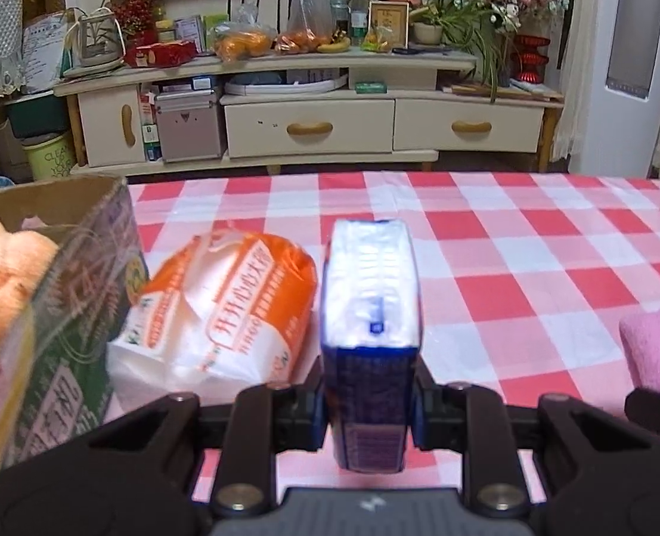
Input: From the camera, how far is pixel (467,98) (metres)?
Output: 1.329 m
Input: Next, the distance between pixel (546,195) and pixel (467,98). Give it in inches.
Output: 39.2 in
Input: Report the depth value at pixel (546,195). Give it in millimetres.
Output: 474 mm
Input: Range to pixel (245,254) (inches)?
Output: 10.3 in
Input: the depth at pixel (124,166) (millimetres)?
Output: 1420 mm
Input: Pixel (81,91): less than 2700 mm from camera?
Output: Yes
